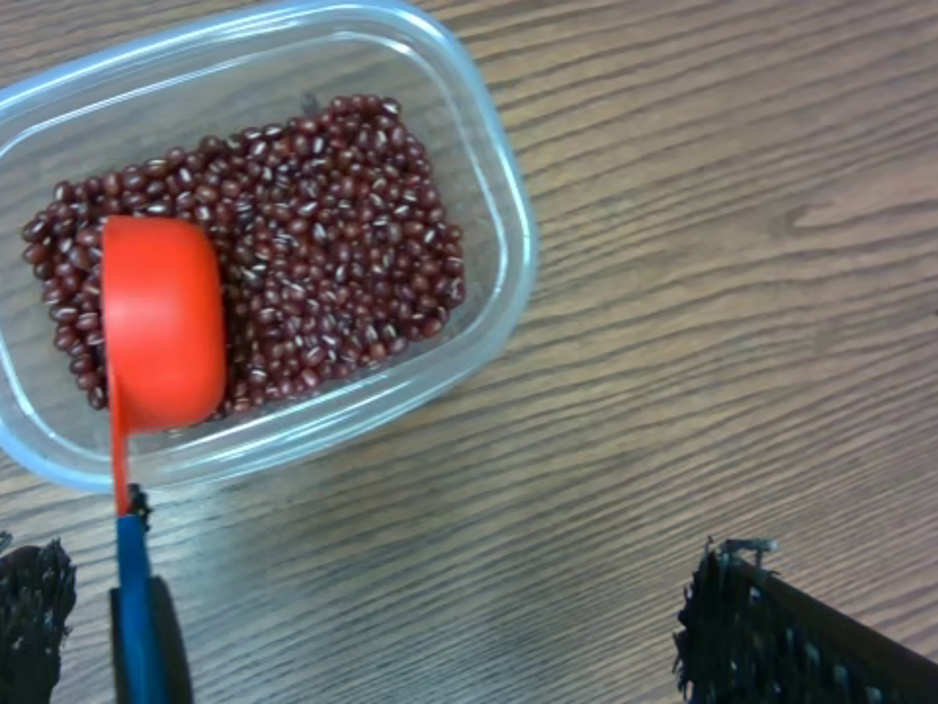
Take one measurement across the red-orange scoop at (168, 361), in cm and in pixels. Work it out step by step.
Real size ≈ 2.9 cm
Endpoints: (107, 366), (222, 358)
Size in the image = √((222 - 107)² + (366 - 358)²) = 115 px
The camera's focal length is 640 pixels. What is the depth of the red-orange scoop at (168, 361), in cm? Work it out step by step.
Depth = focal length · real size / size in the image = 640 · 2.9 / 115 = 16.1 cm
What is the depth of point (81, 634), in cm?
22.8
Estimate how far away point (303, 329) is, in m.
0.215
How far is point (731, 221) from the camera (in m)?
0.266
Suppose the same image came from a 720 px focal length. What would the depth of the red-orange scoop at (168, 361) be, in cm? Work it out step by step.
Depth = focal length · real size / size in the image = 720 · 2.9 / 115 = 18.2 cm
